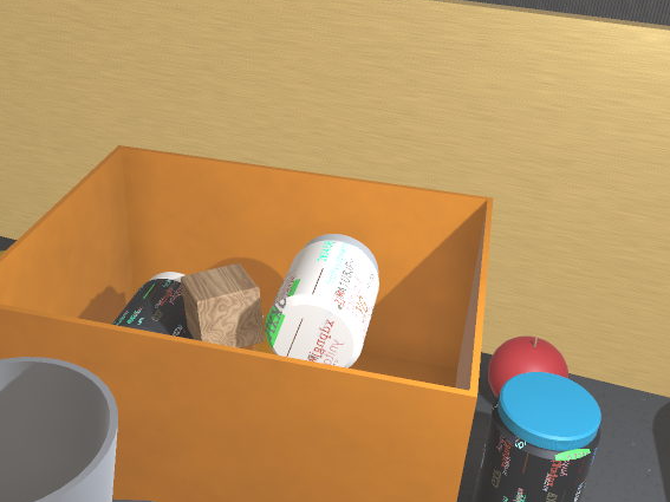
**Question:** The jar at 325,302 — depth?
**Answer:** Approximately 64.0 cm.

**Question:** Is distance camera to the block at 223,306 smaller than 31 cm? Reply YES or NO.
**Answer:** NO.

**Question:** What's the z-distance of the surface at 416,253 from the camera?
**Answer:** Approximately 84.9 cm.

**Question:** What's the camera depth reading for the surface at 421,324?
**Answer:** Approximately 89.4 cm.

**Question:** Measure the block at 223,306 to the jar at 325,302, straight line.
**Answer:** Approximately 9.7 cm.

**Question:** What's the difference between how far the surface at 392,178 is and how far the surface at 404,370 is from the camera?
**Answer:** Approximately 20.6 cm.

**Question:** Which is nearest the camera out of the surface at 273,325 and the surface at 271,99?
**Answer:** The surface at 273,325.

